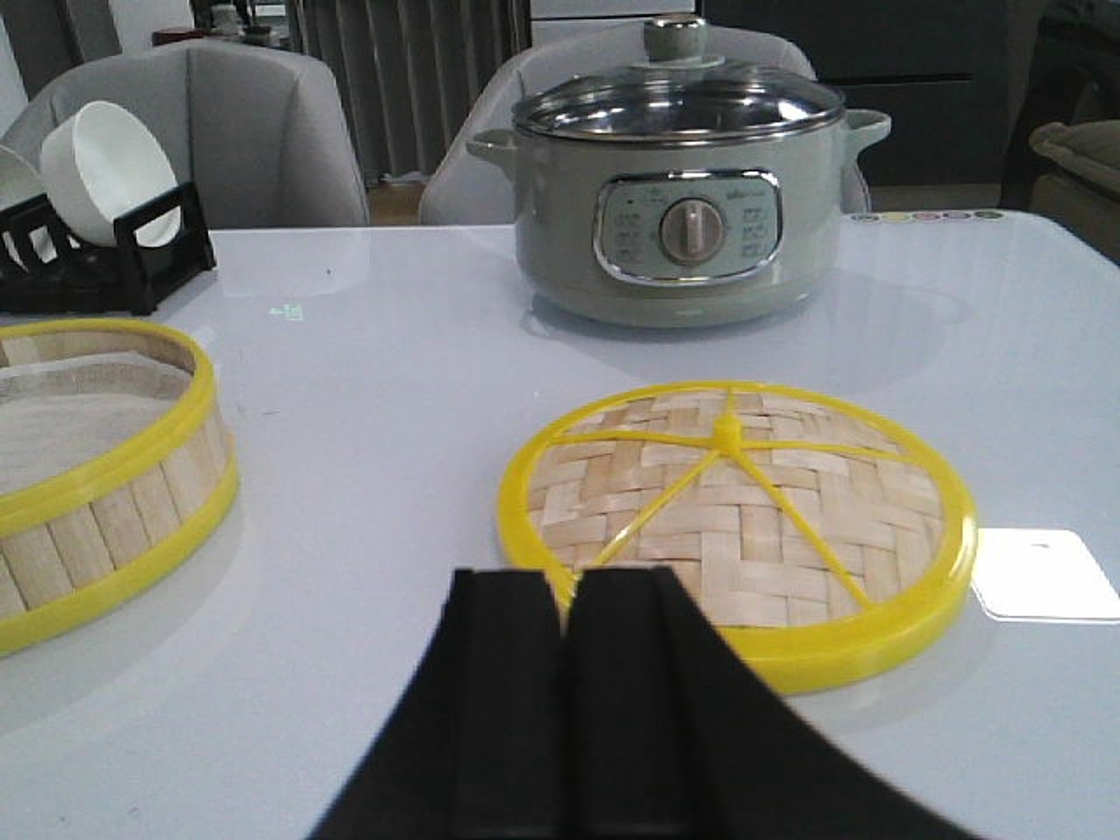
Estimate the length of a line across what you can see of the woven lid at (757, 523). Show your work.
Physical size ~ 21.3 cm
Edges: (539, 435), (958, 604)
Size in pixels = sqrt((958 - 539)**2 + (604 - 435)**2) = 452 px
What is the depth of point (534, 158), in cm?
58.9
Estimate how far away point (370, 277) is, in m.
0.76
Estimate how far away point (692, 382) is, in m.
0.51
